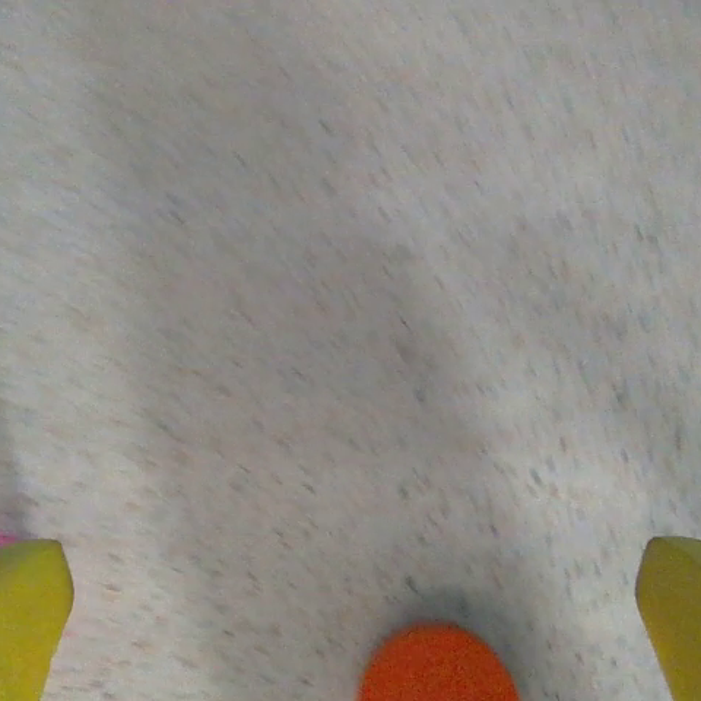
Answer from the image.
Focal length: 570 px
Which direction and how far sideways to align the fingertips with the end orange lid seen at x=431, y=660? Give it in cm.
2.7 centimetres to the right
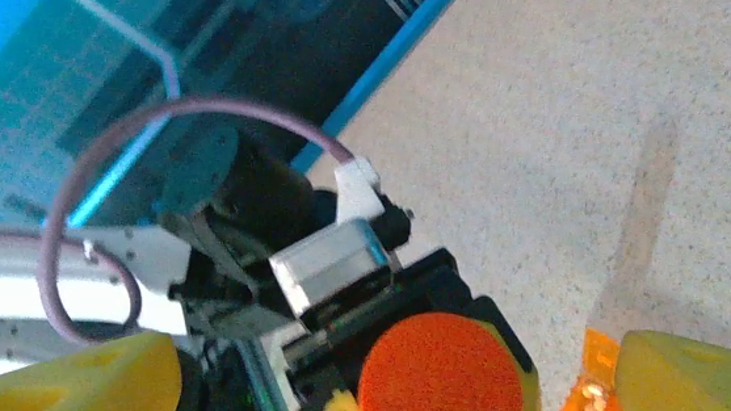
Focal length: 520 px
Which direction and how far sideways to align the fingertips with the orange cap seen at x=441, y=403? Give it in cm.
1.4 centimetres to the right
